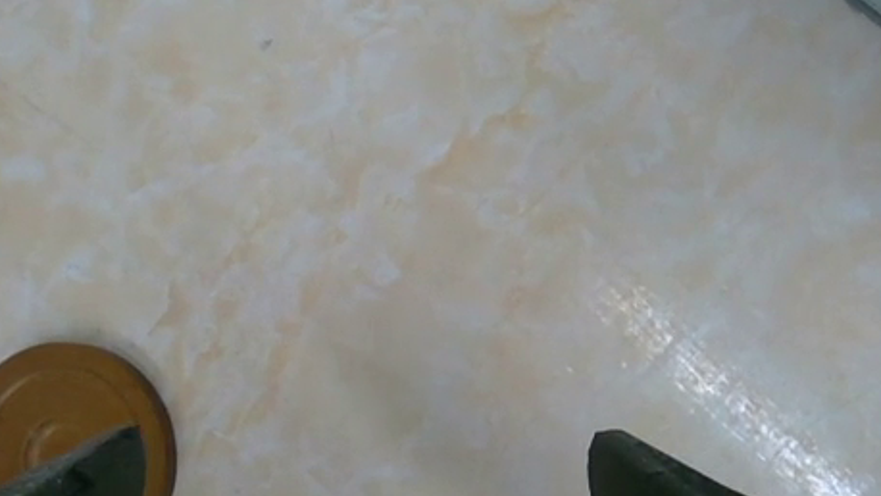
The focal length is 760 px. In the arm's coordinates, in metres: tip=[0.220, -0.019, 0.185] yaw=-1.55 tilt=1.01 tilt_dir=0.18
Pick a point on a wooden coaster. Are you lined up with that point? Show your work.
Wooden coaster: pixel (54, 395)
Spot straight below the gripper: (472, 447)
Gap right in the image ~ -0.191 m
Gap up in the image ~ 0.021 m
Image right, in the arm's axes = (cos(yaw), sin(yaw)) = (cos(-1.55), sin(-1.55)) = (0.021, -1.000)
Image up, in the arm's axes = (-sin(yaw), cos(yaw)) = (1.000, 0.021)
Move = gap right * image right + gap up * image up = -0.191 * (0.021, -1.000) + 0.021 * (1.000, 0.021) = (0.017, 0.191) m
Target = tip + move = (0.220, -0.019) + (0.017, 0.191) = (0.237, 0.172) m
Length of the move = sqrt(0.017**2 + 0.191**2) = 0.192 m
Lined up (within 0.02 m)? 0.192 >= 0.02, so no
